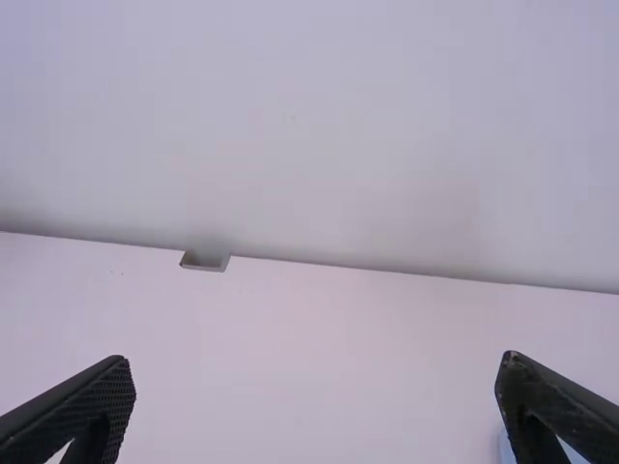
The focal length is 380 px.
How far away from the viewer does pixel (152, 170) sit? (Unit: centimeters) Digits only. 48.1
Pixel (163, 383) is how far from the camera? (Unit: centimeters) Digits only. 39.4
Please determine whether pixel (261, 351) is closer to the camera than pixel (352, 427). no
Estimate how far pixel (324, 217) lies from pixel (163, 383) in the physical scene. (Unit: centimeters) Digits only. 26.6
Quick one: depth of pixel (26, 43)? (Unit: centimeters) Digits only. 39.7
